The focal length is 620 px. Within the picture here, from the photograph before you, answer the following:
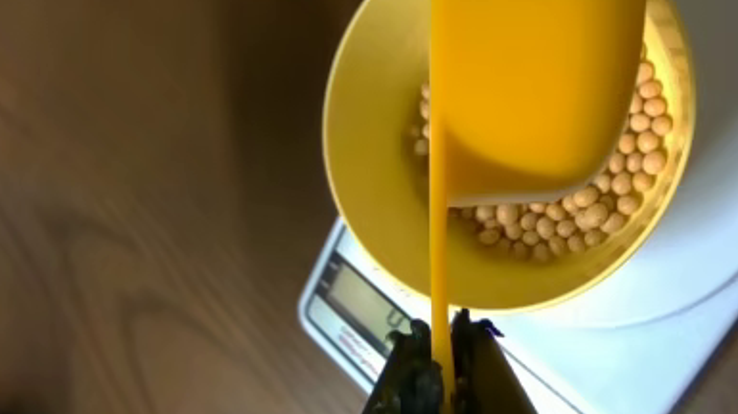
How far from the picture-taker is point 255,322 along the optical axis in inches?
13.49

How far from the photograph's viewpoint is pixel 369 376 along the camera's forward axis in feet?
0.924

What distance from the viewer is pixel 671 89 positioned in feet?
0.499

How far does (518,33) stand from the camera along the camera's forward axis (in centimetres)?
9.1

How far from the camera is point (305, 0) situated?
335 millimetres

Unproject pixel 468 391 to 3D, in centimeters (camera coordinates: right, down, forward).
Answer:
(1.2, 2.1, 7.3)

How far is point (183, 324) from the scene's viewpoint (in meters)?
0.374

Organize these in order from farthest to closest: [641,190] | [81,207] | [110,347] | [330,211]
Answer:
[81,207] > [110,347] > [330,211] > [641,190]

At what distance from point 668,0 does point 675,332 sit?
0.112 meters

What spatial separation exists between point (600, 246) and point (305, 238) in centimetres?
17.0

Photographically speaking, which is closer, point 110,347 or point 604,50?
point 604,50

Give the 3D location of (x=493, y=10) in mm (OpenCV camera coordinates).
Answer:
(19, -30, 91)

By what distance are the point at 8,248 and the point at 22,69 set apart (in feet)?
0.444

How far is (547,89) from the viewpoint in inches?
3.66

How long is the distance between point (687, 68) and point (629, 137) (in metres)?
0.046

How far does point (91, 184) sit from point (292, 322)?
19.4 centimetres

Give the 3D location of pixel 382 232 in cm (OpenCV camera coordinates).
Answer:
(0.5, 0.8, 21.1)

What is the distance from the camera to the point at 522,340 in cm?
23.5

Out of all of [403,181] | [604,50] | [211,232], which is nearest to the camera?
[604,50]

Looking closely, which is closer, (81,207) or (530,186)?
(530,186)

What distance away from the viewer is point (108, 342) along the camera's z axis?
412mm

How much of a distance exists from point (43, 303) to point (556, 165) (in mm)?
446

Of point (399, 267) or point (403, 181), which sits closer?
point (399, 267)
